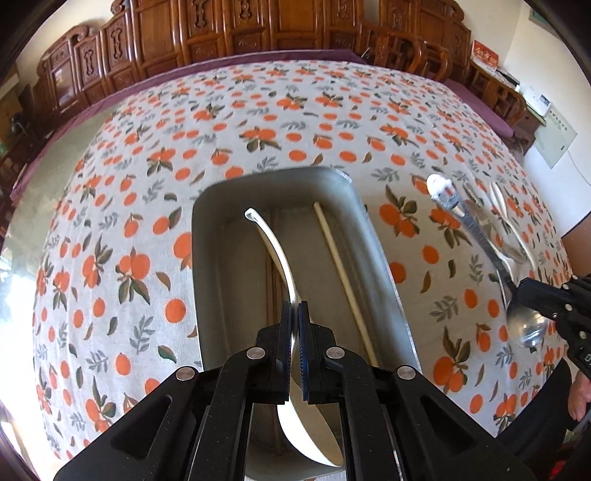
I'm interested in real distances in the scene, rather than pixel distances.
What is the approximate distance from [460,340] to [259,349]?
0.651ft

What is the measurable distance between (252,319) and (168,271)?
0.304 feet

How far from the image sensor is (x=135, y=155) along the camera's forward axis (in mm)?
265

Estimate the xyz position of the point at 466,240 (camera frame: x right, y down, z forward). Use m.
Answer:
(0.204, -0.013, 0.214)

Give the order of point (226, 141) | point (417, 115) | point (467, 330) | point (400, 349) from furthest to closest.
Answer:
point (417, 115) > point (226, 141) > point (467, 330) > point (400, 349)

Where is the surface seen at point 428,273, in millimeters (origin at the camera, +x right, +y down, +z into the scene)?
(131, 21, 195)

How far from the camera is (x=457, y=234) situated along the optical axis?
0.710 ft

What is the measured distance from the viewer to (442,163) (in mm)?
272

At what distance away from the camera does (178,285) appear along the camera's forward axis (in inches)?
7.23

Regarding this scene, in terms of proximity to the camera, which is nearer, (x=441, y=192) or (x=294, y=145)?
(x=441, y=192)

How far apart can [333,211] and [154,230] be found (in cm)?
18.6

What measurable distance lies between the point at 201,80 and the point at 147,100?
137 millimetres

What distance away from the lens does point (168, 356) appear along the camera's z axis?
0.511 ft

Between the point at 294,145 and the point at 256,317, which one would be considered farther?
the point at 294,145

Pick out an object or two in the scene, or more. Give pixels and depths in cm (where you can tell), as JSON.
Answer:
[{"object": "white chopstick", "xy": [344, 274], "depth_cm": 18.7}, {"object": "grey metal box", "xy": [373, 244], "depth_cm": 15.1}, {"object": "cream plastic spoon", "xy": [281, 259]}]

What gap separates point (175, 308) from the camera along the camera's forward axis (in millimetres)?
174

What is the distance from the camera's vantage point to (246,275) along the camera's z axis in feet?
0.619

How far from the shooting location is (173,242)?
0.662ft
